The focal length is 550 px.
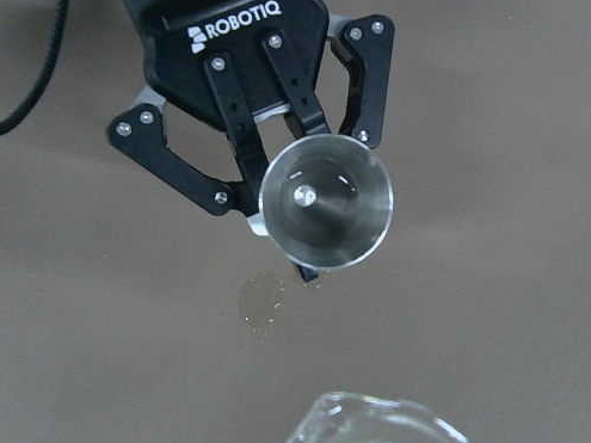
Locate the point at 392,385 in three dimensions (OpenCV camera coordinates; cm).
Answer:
(6.6, 11.2, 37.7)

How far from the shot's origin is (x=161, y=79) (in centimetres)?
22.7

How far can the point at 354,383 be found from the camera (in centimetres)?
37.8

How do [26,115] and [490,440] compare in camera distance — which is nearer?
[490,440]

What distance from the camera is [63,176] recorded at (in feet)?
1.35

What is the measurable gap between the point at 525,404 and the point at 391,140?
0.21 meters

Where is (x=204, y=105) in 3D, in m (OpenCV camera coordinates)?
(-0.038, -0.048, 0.232)

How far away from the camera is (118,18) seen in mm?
437

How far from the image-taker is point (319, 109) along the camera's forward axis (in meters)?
0.23

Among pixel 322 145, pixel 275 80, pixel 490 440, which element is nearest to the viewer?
pixel 322 145

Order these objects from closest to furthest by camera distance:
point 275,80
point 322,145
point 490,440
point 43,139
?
point 322,145 → point 275,80 → point 490,440 → point 43,139

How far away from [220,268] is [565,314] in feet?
0.81

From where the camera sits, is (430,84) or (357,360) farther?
(430,84)

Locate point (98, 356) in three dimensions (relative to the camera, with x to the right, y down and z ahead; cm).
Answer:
(-13.3, 9.1, 38.3)

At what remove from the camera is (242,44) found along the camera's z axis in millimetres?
232

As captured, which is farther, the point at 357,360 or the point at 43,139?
the point at 43,139

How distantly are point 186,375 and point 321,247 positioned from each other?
213 millimetres

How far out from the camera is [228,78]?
0.23 metres

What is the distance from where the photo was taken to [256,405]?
376mm

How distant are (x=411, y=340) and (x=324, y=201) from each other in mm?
201

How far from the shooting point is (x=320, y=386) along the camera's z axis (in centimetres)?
37.8

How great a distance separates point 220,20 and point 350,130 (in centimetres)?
7.1

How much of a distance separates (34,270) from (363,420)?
0.25m
